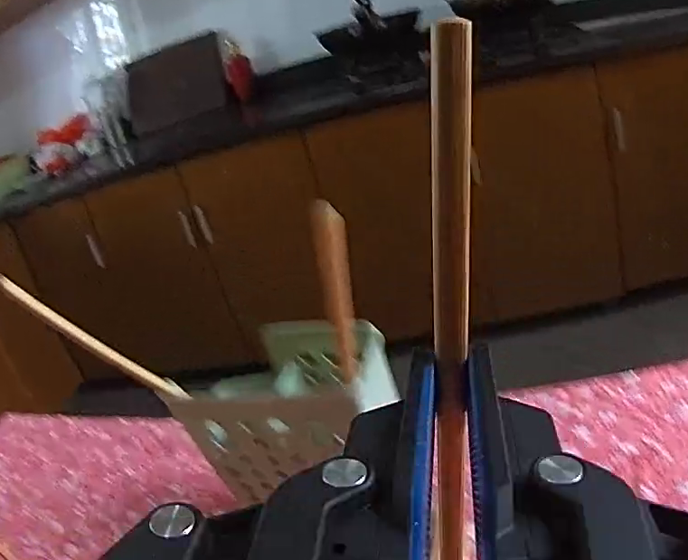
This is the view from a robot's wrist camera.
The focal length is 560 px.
Query: distance from camera to pixel (637,188)? Tell me briefly.
Result: That's 4.2 feet.
Query: What is the distance between the camera and pixel (645,274)? Tell me briefly.
Result: 4.6 feet, roughly.
Query: What distance separates pixel (194,76) from the camera? Tell me briefly.
Result: Pixel (194,76) sits about 6.1 feet away.
Query: Let me know the depth of pixel (197,342). Tell me briefly.
Result: It's about 5.7 feet away.
Query: Please compute the straight-line distance between pixel (157,299) and pixel (637,188). Tell me briefly.
Result: About 4.7 feet.
Query: What's the z-distance of pixel (157,299) from the camera? Tell me briefly.
Result: 5.6 feet from the camera.
Query: How far into the scene is pixel (368,71), counting from the camera? Tell me briefly.
Result: 4.9 feet from the camera.
Query: Depth to pixel (273,249), please. Tell me briefly.
Result: About 5.1 feet.
